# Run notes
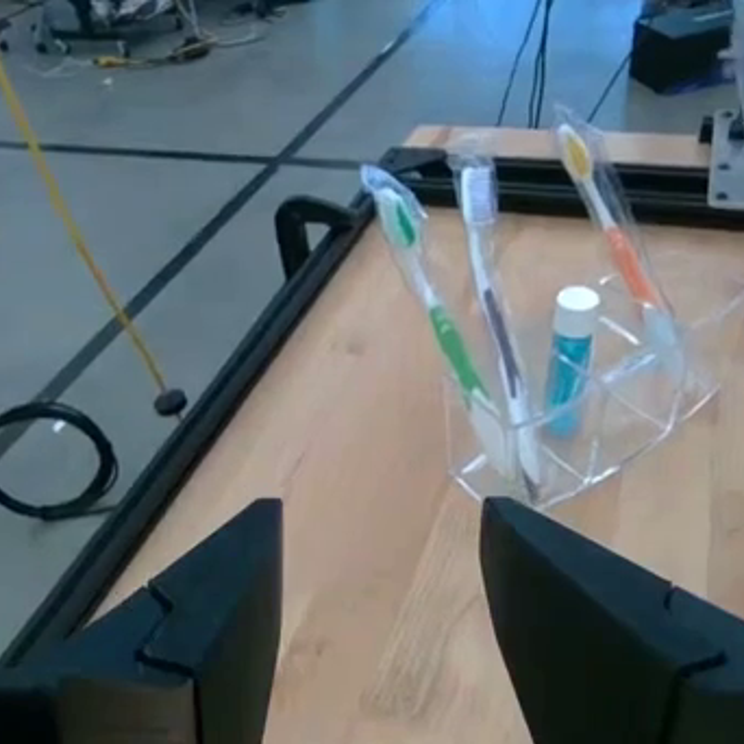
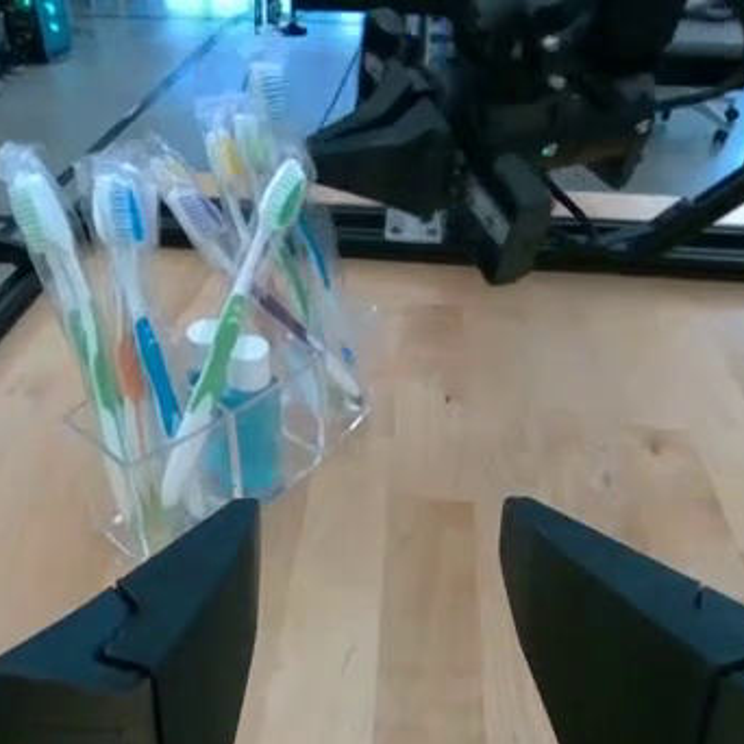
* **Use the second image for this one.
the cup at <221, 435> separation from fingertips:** 9.7 in
